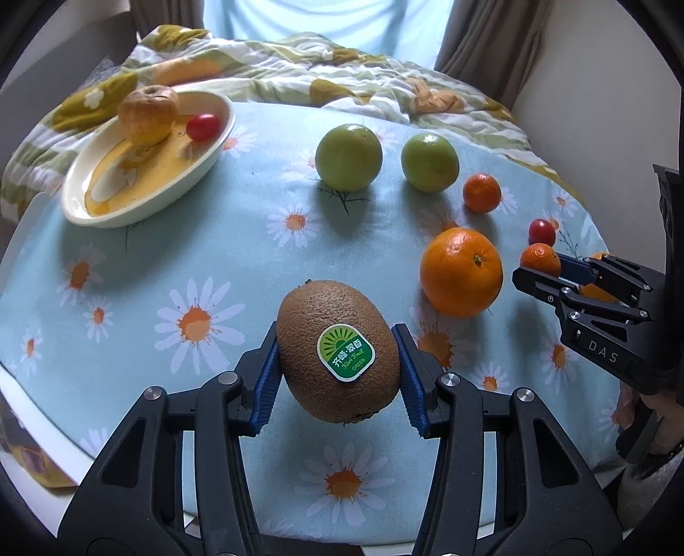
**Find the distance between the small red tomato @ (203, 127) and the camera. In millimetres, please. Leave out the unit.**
203

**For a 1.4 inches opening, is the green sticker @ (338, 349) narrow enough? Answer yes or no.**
Yes

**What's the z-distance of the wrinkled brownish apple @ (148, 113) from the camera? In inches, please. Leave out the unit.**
6.6

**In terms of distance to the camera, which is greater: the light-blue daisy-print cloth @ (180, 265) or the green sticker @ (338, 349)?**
light-blue daisy-print cloth

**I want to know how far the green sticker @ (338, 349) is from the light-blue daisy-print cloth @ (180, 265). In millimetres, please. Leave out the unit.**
136

